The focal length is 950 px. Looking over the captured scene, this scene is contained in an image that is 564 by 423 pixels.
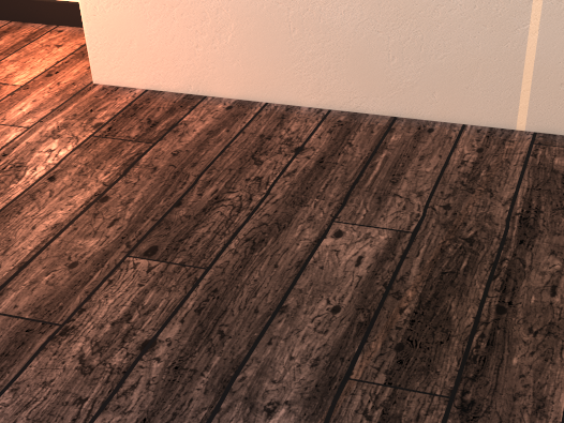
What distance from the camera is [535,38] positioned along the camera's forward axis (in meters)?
2.68

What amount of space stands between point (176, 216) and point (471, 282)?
0.78 m

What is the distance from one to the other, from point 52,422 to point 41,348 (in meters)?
0.24

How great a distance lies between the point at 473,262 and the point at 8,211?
3.96 ft

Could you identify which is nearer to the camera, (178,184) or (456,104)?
(178,184)

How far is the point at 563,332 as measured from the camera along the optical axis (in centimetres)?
198

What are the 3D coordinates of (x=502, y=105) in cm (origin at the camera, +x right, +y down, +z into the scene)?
(66, -31, 282)

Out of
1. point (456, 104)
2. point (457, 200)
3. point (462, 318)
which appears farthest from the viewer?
point (456, 104)

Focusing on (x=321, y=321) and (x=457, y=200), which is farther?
(x=457, y=200)

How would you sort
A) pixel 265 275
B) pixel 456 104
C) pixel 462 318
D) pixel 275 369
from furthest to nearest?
pixel 456 104 → pixel 265 275 → pixel 462 318 → pixel 275 369

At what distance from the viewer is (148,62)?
10.4 feet

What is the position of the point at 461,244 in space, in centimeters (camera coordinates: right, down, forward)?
(44, 8, 229)

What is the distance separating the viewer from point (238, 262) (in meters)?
2.25

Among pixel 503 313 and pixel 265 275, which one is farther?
pixel 265 275

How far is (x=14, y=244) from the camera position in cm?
236

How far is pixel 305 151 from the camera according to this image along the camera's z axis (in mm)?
2767

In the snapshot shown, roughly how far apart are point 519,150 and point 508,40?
1.03ft

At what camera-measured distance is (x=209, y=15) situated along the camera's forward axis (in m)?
2.99

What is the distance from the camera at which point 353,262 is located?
7.34 ft

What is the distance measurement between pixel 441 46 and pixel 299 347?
1.20 m

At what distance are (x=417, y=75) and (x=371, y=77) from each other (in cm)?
14

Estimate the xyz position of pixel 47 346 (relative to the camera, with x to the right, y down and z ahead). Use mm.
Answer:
(-492, 284, 1999)

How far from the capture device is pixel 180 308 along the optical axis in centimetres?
210
